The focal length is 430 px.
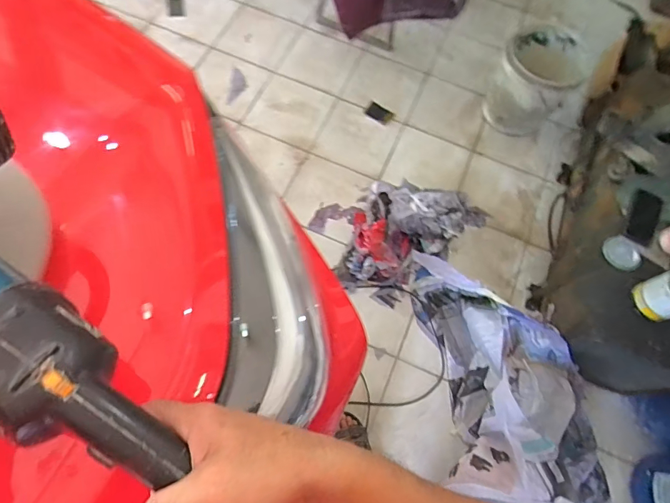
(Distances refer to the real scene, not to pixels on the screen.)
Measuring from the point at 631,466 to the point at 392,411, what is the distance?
0.715 metres

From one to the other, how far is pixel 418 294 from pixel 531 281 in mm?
398

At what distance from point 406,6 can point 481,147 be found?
0.629 m

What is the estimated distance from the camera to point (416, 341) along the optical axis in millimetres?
1402

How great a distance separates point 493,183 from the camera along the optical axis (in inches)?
64.45

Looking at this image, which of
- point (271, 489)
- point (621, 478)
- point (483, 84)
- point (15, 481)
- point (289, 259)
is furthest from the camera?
point (483, 84)

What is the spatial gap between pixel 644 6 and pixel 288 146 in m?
1.517

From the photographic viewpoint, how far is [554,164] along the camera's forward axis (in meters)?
1.687

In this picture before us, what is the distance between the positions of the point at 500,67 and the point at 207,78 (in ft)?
3.746

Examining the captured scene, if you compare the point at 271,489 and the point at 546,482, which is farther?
the point at 546,482

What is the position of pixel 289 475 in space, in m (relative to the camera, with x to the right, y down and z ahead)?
(-0.027, 0.135, 0.258)

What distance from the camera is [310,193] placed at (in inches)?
63.04

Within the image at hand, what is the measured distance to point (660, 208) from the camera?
121.0 centimetres

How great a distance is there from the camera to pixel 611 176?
1.264 meters

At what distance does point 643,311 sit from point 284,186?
3.851ft

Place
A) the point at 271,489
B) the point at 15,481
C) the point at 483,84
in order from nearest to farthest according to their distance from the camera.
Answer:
the point at 271,489, the point at 15,481, the point at 483,84

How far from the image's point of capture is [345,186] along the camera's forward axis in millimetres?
1591

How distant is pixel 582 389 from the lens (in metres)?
1.366

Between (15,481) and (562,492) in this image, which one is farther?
(562,492)

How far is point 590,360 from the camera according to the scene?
1.268 m

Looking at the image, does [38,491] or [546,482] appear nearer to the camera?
[38,491]

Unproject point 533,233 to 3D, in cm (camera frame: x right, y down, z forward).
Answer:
(72.2, -6.3, 154.8)

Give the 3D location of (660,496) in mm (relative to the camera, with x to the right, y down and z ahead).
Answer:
(894, 673, 1173)
